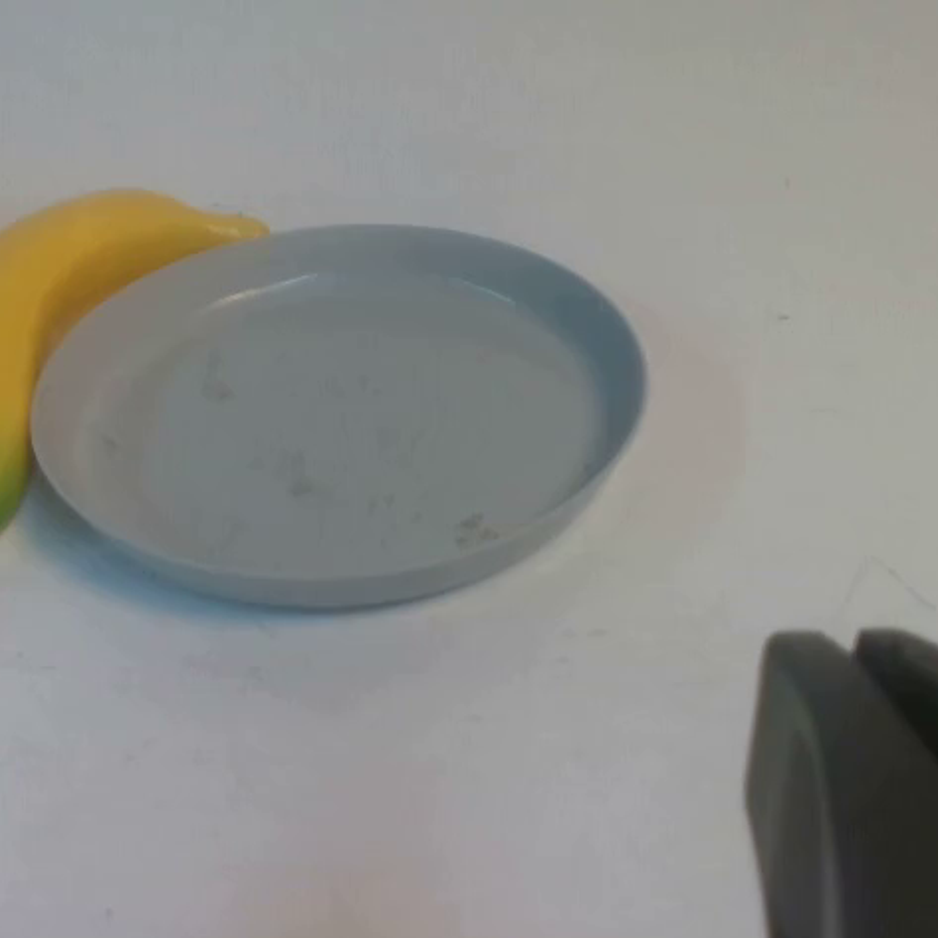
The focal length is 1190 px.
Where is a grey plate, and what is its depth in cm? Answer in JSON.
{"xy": [353, 415], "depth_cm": 37.1}
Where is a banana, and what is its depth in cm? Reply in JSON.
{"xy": [72, 252], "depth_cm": 40.3}
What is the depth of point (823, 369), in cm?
38.7
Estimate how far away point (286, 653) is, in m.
0.299
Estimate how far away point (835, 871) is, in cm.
7.6
